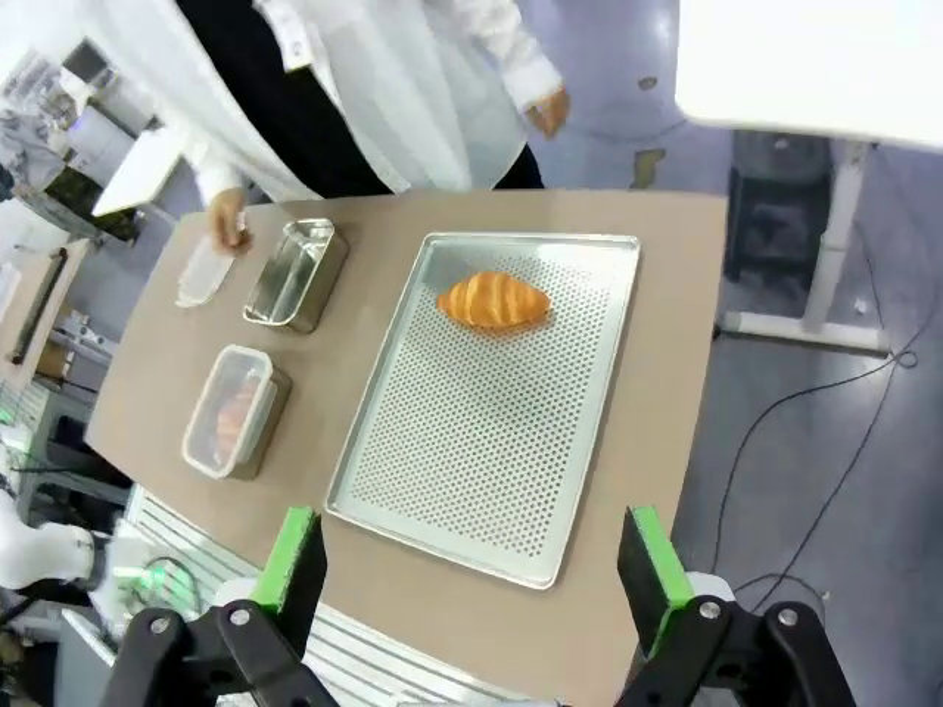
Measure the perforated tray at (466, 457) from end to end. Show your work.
True span: about 41.2 cm
Opposite edges: (435, 554), (542, 235)
Span in pixels = sqrt((542 - 435)^2 + (554 - 235)^2) = 336 px
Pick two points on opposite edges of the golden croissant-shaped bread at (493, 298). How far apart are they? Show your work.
True span: about 6.4 cm
Opposite edges: (493, 273), (493, 327)
Span in pixels = 327 - 273 = 54 px
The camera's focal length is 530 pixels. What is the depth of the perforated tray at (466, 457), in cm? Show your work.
Depth = focal length * true span / span in pixels = 530 * 41.2 / 336 = 65.0 cm
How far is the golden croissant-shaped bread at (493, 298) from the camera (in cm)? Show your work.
Depth = focal length * true span / span in pixels = 530 * 6.4 / 54 = 62.8 cm
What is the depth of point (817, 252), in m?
1.219
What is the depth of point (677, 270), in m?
0.581
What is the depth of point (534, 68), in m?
0.657
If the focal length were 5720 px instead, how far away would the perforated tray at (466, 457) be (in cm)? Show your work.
Depth = focal length * true span / span in pixels = 5720 * 41.2 / 336 = 701.4 cm
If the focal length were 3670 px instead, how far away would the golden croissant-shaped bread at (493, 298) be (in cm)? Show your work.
Depth = focal length * true span / span in pixels = 3670 * 6.4 / 54 = 435.0 cm
